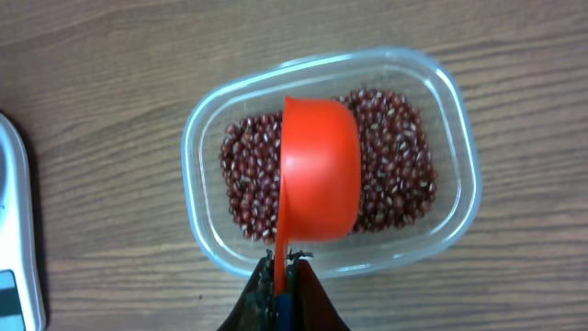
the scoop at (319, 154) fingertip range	1.5 in
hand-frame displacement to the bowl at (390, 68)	right 2.2 in, up 2.0 in, forward 4.0 in
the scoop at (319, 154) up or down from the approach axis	up
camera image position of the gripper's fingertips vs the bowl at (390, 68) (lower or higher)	lower
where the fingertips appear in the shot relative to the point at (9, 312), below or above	above
